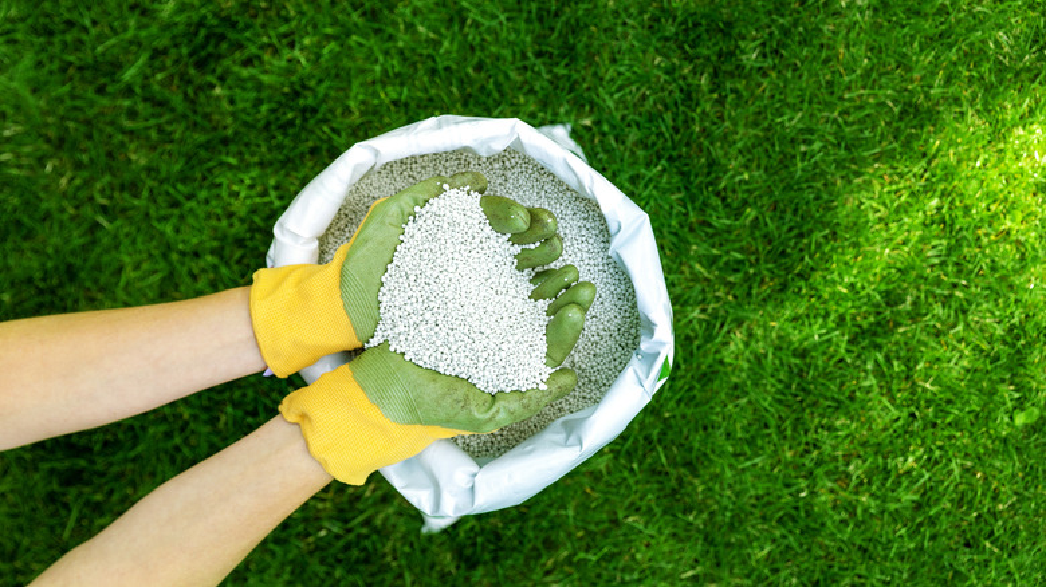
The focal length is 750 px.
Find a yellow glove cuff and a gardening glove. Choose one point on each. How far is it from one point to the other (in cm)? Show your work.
Yellow glove cuff: at (353, 428), depth ≈ 53.7 cm
Gardening glove: at (415, 405), depth ≈ 54.5 cm
Difference across the image ≈ 4.6 cm
Depth difference = 54.5 - 53.7 = 0.8 cm
Total distance = sqrt(difference across the image^2 + depth difference^2) = sqrt(4.6^2 + 0.8^2) = 4.7 cm
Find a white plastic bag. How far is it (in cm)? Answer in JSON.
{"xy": [565, 437], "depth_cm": 58.1}
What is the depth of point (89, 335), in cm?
53.2
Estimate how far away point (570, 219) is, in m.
0.647
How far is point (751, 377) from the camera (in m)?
0.717
